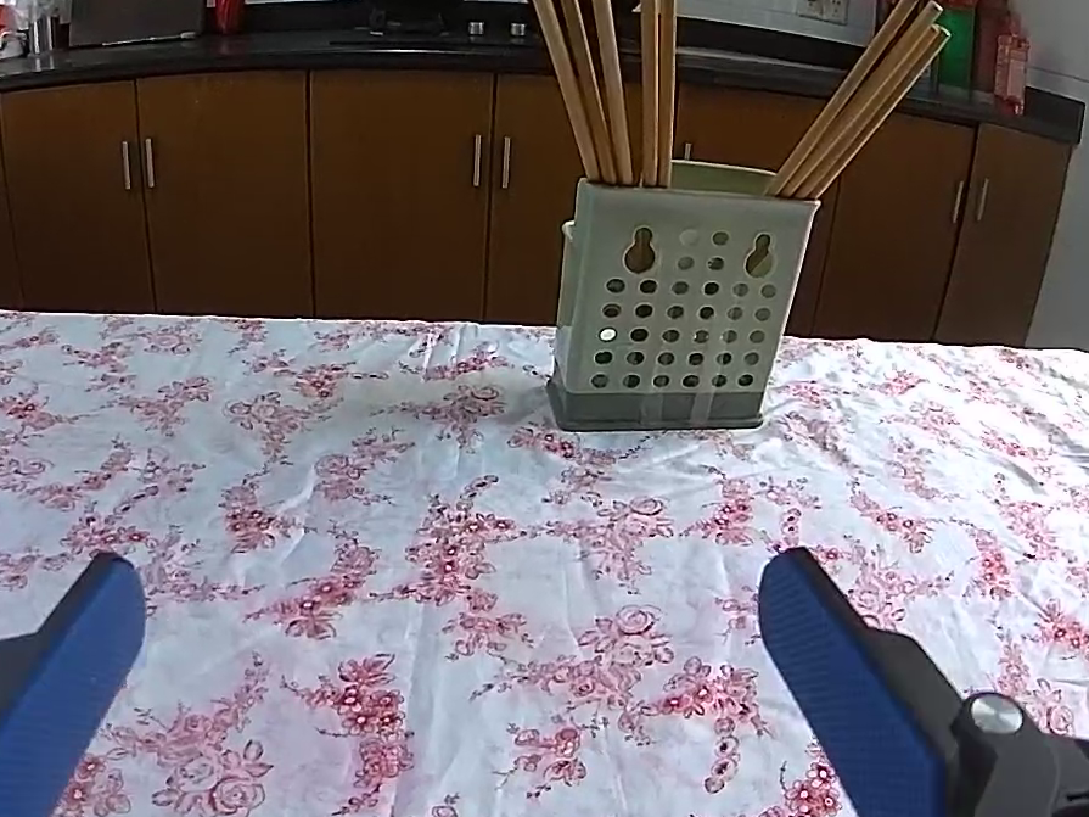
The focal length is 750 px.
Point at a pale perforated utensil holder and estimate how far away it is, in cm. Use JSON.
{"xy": [678, 281], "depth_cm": 37.8}
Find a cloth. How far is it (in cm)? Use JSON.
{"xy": [455, 798], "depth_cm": 21.0}
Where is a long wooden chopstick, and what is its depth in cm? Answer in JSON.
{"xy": [887, 34], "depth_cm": 28.0}
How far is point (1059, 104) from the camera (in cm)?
141.3
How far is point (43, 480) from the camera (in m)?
0.34
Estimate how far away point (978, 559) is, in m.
0.30
